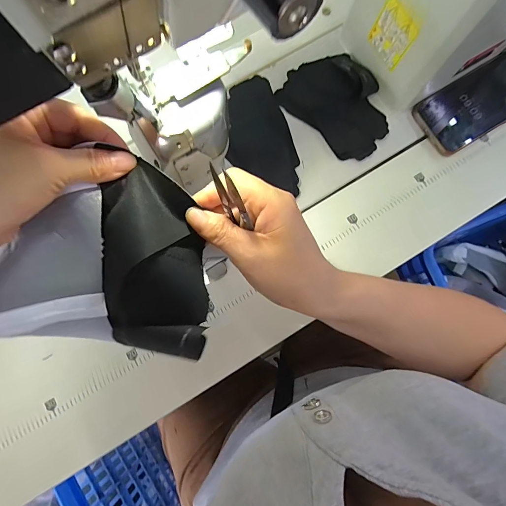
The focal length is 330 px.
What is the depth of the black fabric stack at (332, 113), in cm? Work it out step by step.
Edge pixels: (289, 71), (376, 149)
Physical size ≈ 14.2 cm
Size in the image = √((376 − 289)² + (149 − 71)²) = 117 px
Depth = focal length × physical size / size in the image = 330 × 14.2 / 117 = 40.1 cm
